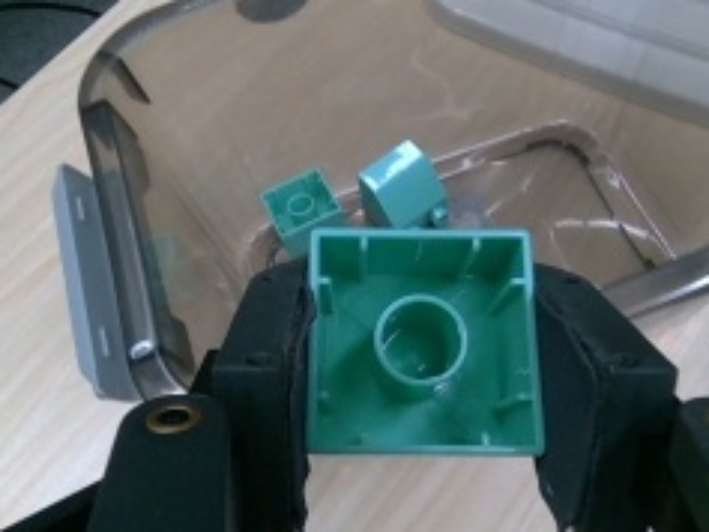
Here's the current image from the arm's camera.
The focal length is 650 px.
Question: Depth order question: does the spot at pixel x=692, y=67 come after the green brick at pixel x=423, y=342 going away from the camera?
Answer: yes

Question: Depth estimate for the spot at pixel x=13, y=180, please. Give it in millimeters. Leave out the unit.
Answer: 375

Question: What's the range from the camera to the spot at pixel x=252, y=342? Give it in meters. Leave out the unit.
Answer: 0.079

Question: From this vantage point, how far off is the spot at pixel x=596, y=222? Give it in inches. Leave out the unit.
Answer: 12.6

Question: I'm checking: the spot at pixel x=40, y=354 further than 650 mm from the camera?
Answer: no

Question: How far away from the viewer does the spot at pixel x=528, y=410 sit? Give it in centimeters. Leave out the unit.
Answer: 8.9

